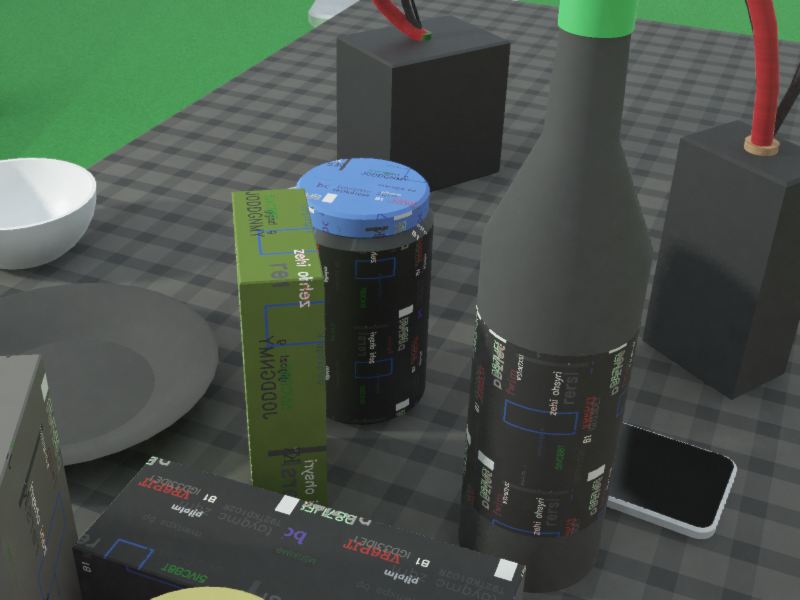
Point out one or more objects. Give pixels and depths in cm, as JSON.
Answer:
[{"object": "jar", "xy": [372, 284], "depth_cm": 57.6}, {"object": "bottle", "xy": [558, 318], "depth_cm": 43.7}]

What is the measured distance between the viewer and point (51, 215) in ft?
2.723

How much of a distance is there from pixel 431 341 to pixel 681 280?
17.3 centimetres

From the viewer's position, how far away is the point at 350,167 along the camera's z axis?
1.992 ft

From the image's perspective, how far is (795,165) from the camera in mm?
604

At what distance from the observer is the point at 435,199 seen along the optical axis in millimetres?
899

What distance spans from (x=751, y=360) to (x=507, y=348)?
26.7 centimetres

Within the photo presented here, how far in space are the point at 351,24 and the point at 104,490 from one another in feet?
2.823

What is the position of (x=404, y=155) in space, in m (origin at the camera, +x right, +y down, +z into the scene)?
(0.004, -0.123, 0.871)

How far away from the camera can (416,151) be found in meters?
0.876

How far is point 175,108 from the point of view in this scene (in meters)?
2.882

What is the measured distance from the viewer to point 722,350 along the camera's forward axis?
2.166ft

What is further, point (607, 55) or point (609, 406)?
point (609, 406)

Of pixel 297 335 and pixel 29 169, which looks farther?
pixel 29 169

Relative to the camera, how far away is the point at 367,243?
0.565 metres

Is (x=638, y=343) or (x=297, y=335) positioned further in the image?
(x=638, y=343)

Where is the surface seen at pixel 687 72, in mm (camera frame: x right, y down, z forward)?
(333, -263, 1188)

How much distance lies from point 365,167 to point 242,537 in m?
0.239
